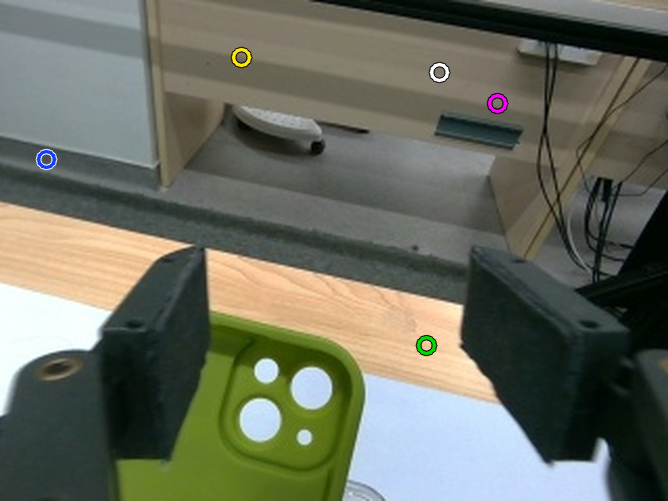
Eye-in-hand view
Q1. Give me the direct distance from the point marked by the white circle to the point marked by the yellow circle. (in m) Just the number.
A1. 0.513

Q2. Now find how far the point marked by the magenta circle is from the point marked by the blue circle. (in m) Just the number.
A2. 1.391

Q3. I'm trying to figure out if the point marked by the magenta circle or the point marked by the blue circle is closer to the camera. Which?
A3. point marked by the magenta circle

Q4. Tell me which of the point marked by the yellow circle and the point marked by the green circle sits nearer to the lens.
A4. point marked by the green circle

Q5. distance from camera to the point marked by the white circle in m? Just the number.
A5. 1.147

